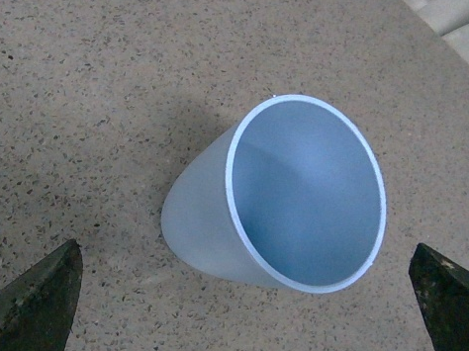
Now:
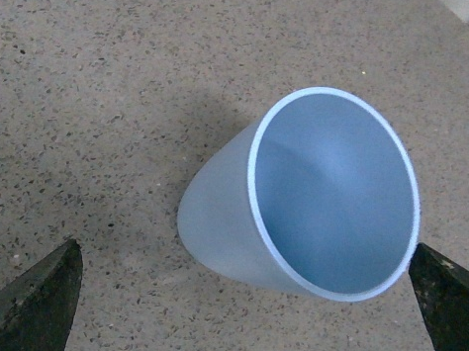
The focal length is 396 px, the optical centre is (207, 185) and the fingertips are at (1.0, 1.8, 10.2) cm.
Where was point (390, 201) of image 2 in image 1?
[360, 201]
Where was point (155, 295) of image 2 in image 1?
[140, 292]
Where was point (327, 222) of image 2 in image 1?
[302, 221]
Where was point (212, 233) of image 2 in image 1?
[194, 232]
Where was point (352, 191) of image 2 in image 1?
[325, 192]
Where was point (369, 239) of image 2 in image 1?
[341, 237]
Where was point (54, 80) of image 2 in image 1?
[42, 85]
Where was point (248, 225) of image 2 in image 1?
[227, 225]
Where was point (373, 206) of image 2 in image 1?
[344, 205]
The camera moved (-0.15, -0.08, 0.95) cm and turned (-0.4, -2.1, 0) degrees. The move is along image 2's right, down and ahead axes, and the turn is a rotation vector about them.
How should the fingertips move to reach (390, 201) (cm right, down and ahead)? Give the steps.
In image 1: (360, 201)
Lens distortion: small
With the camera's turn undone = (360, 201) rotated by (0.4, 2.1, 0) degrees = (377, 198)
Disparity in x = 377 − 390 = -13 px
Pixels from centre = 377 − 207 = 170 px
Depth = (focal length × move right − pixels from centre × move ahead) / disparity = (396 × (-0.15) − 170 × 0.95) / (-13) = (-59.4 − 161.5) / (-13) = -220.9 / (-13) = 17.0 cm
Right of the camera = (x − centre x) × depth / focal length = (390 − 207) × 17.0 / 396 = 7.9 cm
Down from the camera = (y − centre y) × depth / focal length = (201 − 185) × 17.0 / 396 = 0.7 cm
From the fingertips = (right, down, depth) − fingertips = (7.9, 0.7, 17.0) − (1.0, 1.8, 10.2) = (6.9, -1.1, 6.8) cm
Between the fingers? no
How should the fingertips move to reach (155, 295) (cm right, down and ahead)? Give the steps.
In image 1: (140, 292)
Lens distortion: small
With the camera's turn undone = (140, 292) rotated by (0.4, 2.1, 0) degrees = (155, 288)
Disparity in y = 288 − 295 = -7 px, too small to triangulate
Depth ≈ 20.9 cm
Right of the camera = (x − centre x) × depth / focal length = (155 − 207) × 20.9 / 396 = -2.7 cm
Down from the camera = (y − centre y) × depth / focal length = (295 − 185) × 20.9 / 396 = 5.8 cm
From the fingertips = (right, down, depth) − fingertips = (-2.7, 5.8, 20.9) − (1.0, 1.8, 10.2) = (-3.7, 4.0, 10.7) cm
Between the fingers? no
